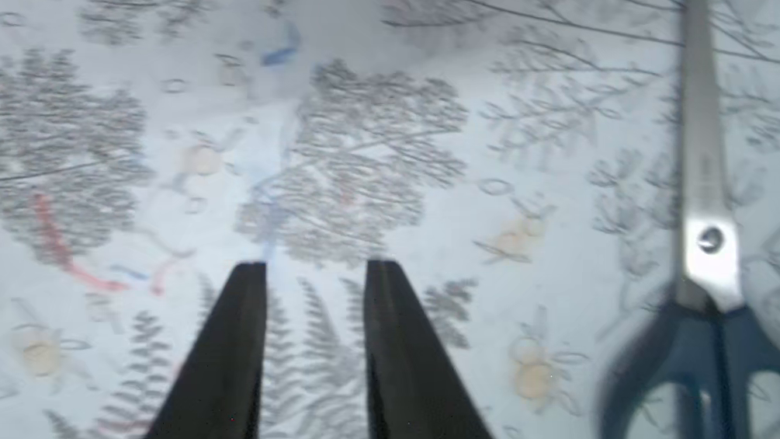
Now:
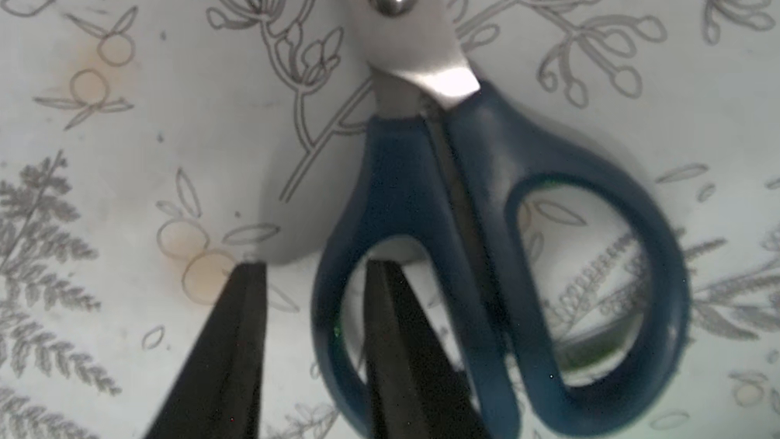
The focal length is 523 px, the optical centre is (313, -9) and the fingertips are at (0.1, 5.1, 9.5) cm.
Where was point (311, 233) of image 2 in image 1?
[606, 366]
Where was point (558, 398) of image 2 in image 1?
out of view
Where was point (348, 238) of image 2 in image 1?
[641, 376]
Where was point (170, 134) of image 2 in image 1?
[545, 284]
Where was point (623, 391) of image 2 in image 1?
out of view
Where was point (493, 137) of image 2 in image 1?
[748, 337]
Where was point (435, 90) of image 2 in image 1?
[718, 299]
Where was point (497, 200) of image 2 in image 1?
[740, 376]
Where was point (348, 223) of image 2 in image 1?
[641, 366]
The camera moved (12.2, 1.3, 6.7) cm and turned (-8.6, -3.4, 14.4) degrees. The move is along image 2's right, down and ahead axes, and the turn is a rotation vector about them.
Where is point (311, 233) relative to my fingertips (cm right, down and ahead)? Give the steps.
In image 1: (606, 366)
Lens distortion: small
Corrected for the turn = (606, 366) rotated by (8.6, 3.4, -14.4) degrees = (695, 189)
Disparity in x = 695 - 311 = 384 px
Pixels from centre = 695 - 313 = 382 px
Depth = (focal length * move right - pixels from centre * move ahead) / disparity = (523 * 12.2 - 382 * 6.7) / 384 = (6380.6 - 2559.4) / 384 = 3821.2 / 384 = 10.0 cm
Right of the camera ≈ -0.1 cm
Down from the camera ≈ 4.3 cm
From the fingertips = (right, down, depth) - fingertips = (-0.1, 4.3, 10.0) - (0.1, 5.1, 9.5) = (-0.2, -0.8, 0.5) cm
Between the fingers? maybe
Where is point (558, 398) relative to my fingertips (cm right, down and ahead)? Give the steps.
In image 1: out of view, so can't triangulate
Depth by eye ≈ 9.6 cm
Right of the camera ≈ 4.5 cm
Down from the camera ≈ 7.0 cm
From the fingertips = (right, down, depth) - fingertips = (4.5, 7.0, 9.6) - (0.1, 5.1, 9.5) = (4.4, 1.9, 0.1) cm
Between the fingers? maybe
